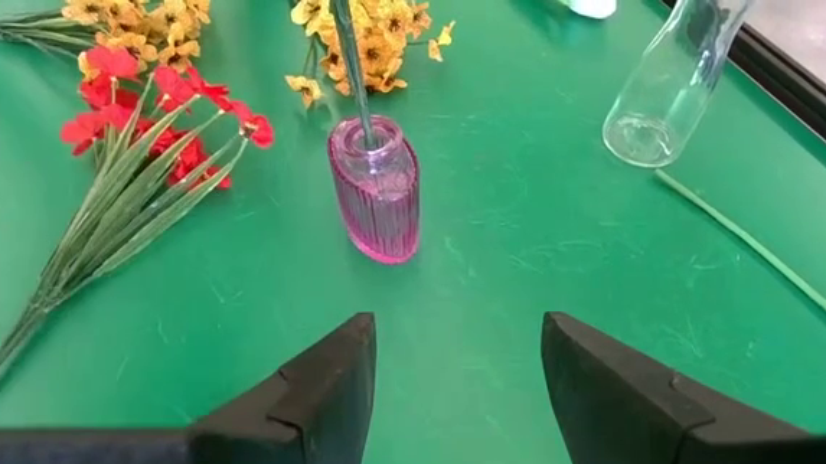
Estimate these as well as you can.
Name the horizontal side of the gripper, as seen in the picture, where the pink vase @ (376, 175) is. left
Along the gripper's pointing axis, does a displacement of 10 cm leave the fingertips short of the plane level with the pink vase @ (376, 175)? yep
